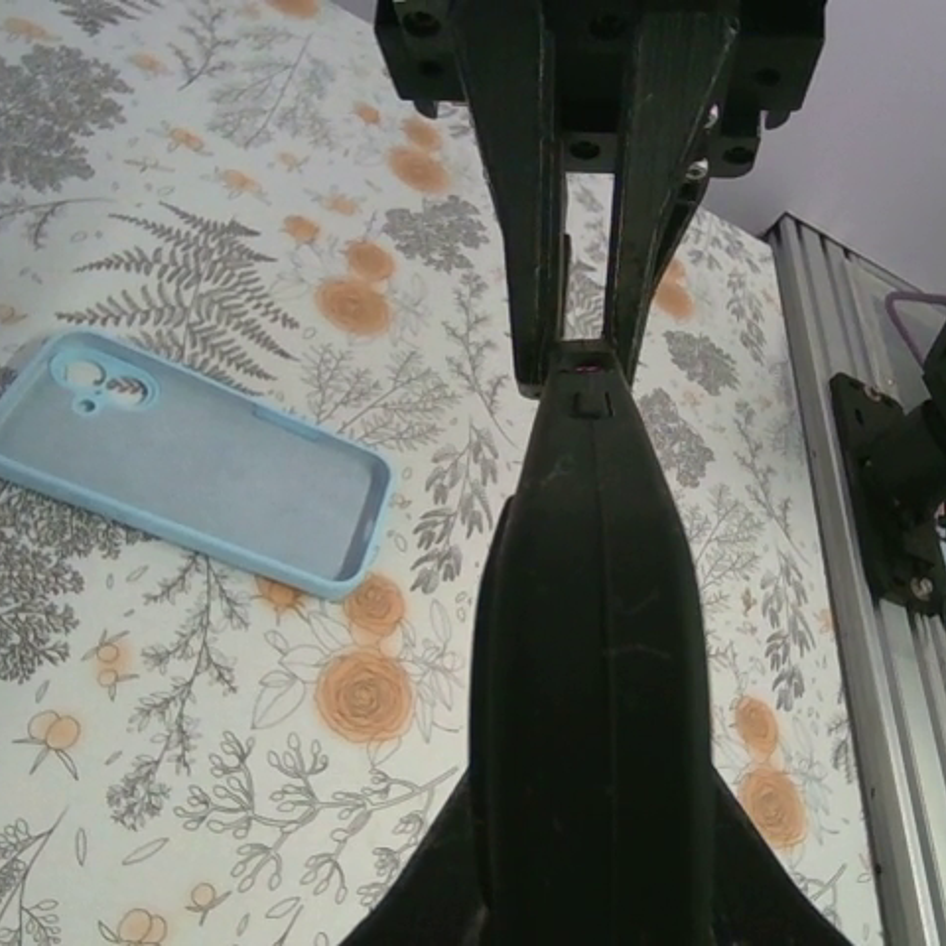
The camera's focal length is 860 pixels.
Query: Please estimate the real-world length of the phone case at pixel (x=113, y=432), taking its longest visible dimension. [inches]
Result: Probably 6.0 inches.
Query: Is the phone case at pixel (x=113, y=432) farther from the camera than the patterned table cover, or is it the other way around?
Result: The phone case.
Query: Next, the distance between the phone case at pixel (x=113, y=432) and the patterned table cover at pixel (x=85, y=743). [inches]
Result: Close to 5.0 inches.
